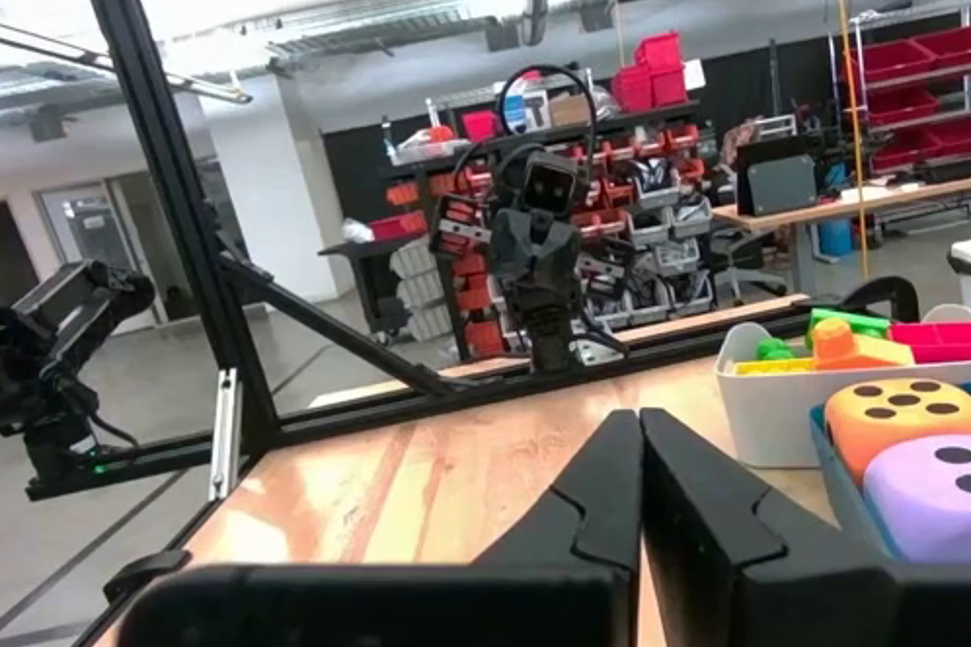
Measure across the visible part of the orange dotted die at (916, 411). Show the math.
Real size ~ 8.4 cm
Endpoints: (834, 442), (967, 393)
Apparent size = sqrt((967 - 834)**2 + (442 - 393)**2) = 142 px
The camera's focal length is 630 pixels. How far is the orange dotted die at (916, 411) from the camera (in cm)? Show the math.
Distance from the camera = focal length * real size / apparent size = 630 * 8.4 / 142 = 37.3 cm
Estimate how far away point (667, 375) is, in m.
0.733
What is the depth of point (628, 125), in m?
2.276
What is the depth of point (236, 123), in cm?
510.9
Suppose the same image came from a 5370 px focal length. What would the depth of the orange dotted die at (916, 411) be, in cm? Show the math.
Distance from the camera = focal length * real size / apparent size = 5370 * 8.4 / 142 = 317.7 cm
